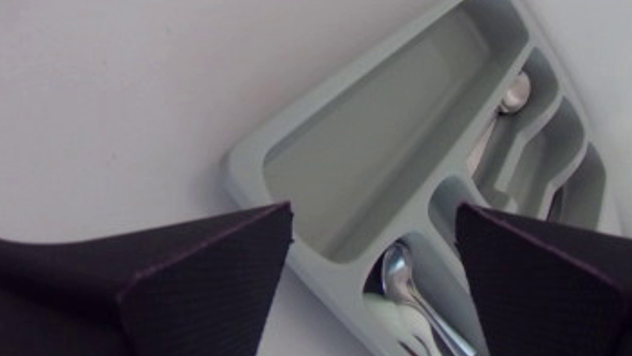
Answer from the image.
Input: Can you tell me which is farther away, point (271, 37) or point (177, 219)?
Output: point (271, 37)
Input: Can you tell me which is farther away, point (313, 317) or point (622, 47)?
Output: point (622, 47)
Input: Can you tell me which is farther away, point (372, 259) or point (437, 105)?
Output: point (437, 105)
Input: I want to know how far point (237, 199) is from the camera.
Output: approx. 192 mm
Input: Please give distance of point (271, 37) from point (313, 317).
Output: approx. 176 mm
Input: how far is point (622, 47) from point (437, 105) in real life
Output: approx. 440 mm
